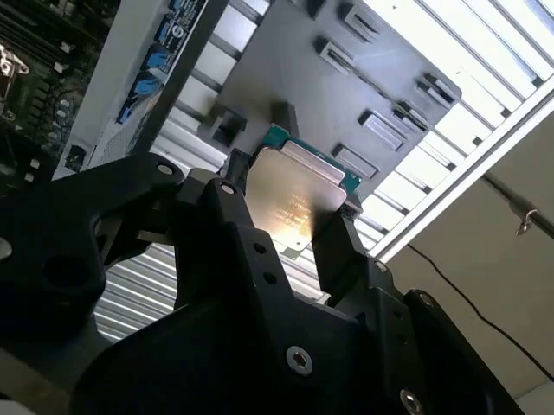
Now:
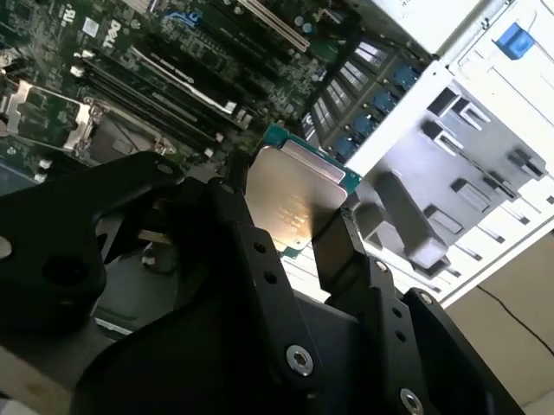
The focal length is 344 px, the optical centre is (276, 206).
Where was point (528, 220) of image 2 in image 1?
[454, 166]
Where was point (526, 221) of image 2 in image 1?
[453, 167]
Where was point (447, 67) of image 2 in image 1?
out of view
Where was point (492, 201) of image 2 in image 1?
[407, 138]
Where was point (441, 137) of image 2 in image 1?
[330, 53]
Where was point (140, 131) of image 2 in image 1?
out of view
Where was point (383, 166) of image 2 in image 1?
[276, 95]
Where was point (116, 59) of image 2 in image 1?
out of view
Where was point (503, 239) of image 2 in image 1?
[430, 190]
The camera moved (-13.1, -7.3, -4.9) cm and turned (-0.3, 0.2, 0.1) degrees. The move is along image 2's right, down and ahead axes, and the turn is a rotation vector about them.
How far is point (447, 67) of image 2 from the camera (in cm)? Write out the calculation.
Match in image 1: out of view, so can't triangulate
Depth by eye ≈ 19.7 cm
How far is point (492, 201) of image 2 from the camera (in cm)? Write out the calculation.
Match in image 1: (407, 138)
Lens distortion: small
Corrected for the turn = (407, 138) rotated by (0.3, -0.2, -0.1) degrees = (406, 136)
Parallax in x = 406 - 492 = -86 px
Pixels from centre = 406 - 276 = 130 px
Depth = (focal length * move right - pixels from centre * move ahead) / parallax = (344 * (-13.1) - 130 * (-4.9)) / (-86) = (-4506.4 - (-637)) / (-86) = -3869.4 / (-86) = 45.0 cm
